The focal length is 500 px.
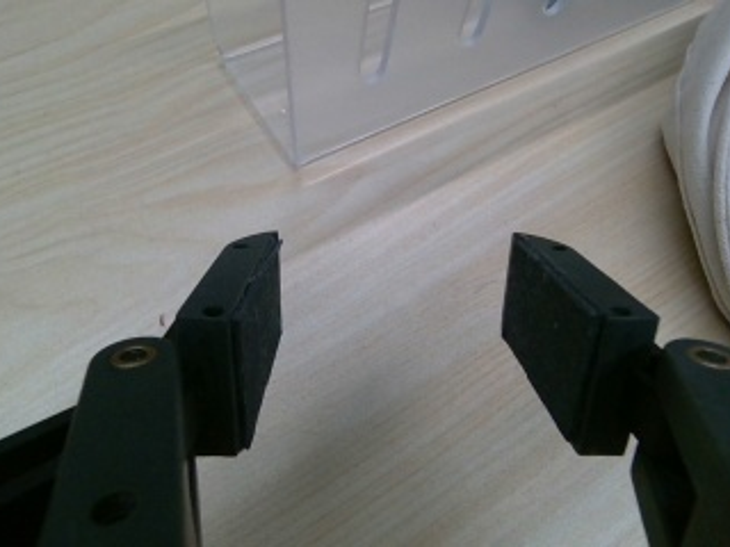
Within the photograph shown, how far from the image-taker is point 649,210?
18.0cm

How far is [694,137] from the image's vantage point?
6.38 inches

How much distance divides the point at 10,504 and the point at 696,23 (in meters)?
0.307

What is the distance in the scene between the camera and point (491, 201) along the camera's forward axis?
0.585 feet

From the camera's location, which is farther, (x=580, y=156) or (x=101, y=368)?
(x=580, y=156)

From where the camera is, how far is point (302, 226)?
0.169 m

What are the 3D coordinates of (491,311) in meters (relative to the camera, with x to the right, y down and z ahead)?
(0.040, 0.012, 0.157)

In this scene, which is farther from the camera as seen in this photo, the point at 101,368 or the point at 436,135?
the point at 436,135

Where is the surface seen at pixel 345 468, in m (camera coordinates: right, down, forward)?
(-0.005, 0.052, 0.133)

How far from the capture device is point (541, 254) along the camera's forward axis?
0.317 ft

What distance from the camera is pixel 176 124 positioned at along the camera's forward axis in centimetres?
18.7

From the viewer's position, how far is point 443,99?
19.5 centimetres

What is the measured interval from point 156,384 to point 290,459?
0.248 feet

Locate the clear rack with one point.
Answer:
(416, 58)

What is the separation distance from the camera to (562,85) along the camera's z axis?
210mm

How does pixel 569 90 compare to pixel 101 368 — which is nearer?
pixel 101 368

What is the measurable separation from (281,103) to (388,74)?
50 mm

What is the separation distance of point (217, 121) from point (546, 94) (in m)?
0.134
